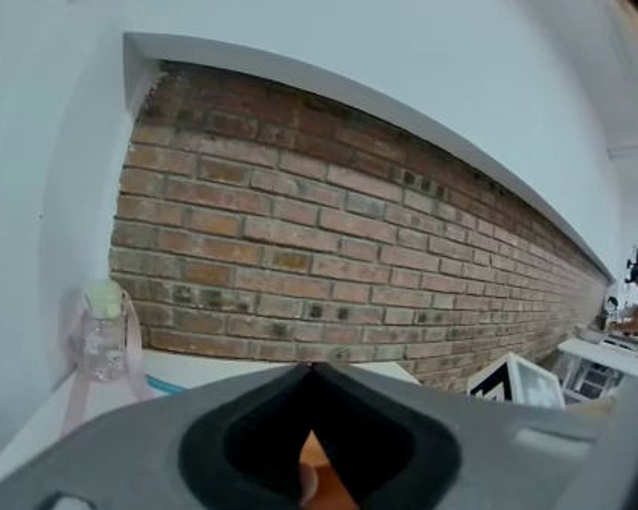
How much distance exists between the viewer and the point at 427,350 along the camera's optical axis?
0.732 metres

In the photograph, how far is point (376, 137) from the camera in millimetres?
597

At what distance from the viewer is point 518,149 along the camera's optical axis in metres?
0.630

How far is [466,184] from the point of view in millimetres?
729

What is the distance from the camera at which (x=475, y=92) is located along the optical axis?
0.537 m

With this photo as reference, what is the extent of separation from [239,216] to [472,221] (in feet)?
2.575

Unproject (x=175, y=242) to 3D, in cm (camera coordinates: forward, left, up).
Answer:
(46.3, 31.9, 2.7)

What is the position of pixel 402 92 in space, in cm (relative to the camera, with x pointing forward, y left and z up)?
(44.9, -19.4, 37.5)

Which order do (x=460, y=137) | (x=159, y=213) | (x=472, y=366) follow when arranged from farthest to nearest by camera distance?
1. (x=472, y=366)
2. (x=460, y=137)
3. (x=159, y=213)

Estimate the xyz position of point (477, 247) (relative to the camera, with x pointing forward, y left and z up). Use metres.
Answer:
(0.772, -0.596, 0.029)

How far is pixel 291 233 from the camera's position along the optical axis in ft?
1.793

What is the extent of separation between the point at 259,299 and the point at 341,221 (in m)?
0.283

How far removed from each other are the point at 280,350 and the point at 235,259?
0.860 feet

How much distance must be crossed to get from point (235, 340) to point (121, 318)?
26.5 cm

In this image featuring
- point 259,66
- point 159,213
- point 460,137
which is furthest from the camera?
point 460,137

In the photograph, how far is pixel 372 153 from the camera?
0.597 m

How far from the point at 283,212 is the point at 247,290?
20.4 centimetres

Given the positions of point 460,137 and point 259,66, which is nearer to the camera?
point 259,66

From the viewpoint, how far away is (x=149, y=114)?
0.411 metres

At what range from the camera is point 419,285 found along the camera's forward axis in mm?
689

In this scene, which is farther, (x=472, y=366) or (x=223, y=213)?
(x=472, y=366)

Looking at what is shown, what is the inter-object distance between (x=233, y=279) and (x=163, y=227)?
0.198 meters
